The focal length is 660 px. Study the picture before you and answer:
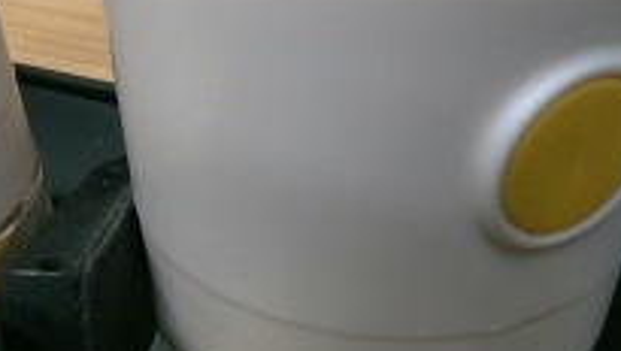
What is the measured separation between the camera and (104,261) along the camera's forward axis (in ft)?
0.228

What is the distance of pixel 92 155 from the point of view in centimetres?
24.8

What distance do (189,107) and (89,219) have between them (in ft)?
0.109

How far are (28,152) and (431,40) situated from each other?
0.065 m

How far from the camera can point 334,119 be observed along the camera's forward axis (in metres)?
0.043

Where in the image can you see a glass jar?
[395,137]

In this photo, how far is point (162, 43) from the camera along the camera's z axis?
4.6cm

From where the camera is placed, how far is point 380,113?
0.139 feet

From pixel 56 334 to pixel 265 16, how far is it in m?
0.043

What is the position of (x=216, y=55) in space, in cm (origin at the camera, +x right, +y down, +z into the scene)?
(-0.6, -0.8, 4.4)

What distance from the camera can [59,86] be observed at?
289mm

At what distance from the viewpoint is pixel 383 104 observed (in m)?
0.042

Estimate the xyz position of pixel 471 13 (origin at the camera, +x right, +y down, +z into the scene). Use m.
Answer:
(0.009, -0.010, 0.038)

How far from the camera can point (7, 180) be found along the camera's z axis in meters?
0.090
